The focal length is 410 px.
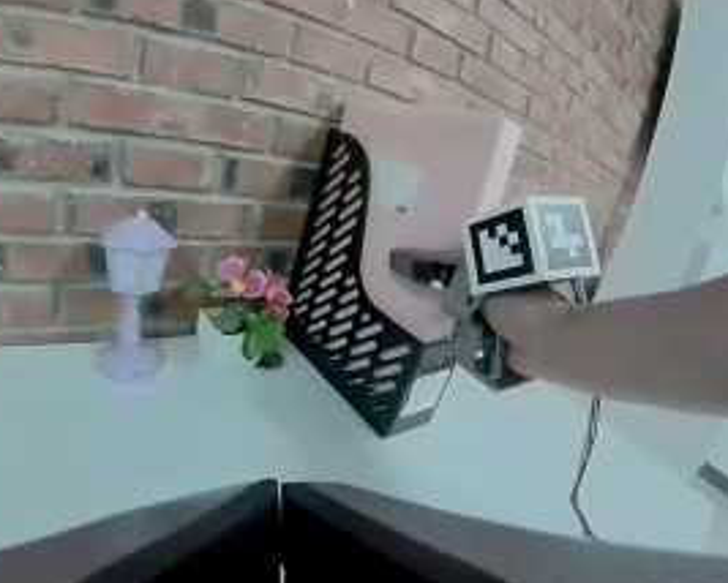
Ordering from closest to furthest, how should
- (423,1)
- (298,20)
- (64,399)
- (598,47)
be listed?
(64,399)
(298,20)
(423,1)
(598,47)

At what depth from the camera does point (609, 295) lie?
4.502 ft

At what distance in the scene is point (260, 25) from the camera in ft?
1.36

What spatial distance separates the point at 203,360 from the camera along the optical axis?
48.6cm

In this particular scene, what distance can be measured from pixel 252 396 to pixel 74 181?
317 mm

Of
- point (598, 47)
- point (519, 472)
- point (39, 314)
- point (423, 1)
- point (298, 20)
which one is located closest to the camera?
point (39, 314)

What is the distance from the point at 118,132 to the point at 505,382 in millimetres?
458

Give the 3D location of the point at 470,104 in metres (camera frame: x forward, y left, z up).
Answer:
(0.697, -0.195, 0.324)

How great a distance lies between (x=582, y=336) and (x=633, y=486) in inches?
16.09

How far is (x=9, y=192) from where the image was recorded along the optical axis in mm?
312

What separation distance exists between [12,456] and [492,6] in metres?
0.91

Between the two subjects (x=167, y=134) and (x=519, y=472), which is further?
(x=519, y=472)

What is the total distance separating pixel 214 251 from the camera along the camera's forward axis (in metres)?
0.50

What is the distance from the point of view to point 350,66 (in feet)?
1.69

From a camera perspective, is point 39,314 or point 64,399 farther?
point 39,314

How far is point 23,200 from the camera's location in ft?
1.07

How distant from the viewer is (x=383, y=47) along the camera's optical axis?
0.53 m

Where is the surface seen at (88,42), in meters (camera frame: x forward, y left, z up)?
(0.305, 0.257, 0.250)

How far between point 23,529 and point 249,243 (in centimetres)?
41.7

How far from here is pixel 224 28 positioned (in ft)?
1.28

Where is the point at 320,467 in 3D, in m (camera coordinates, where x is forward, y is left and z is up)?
(0.400, 0.040, -0.179)

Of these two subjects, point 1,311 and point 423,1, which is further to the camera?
point 423,1

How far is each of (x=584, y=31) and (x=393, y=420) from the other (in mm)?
969
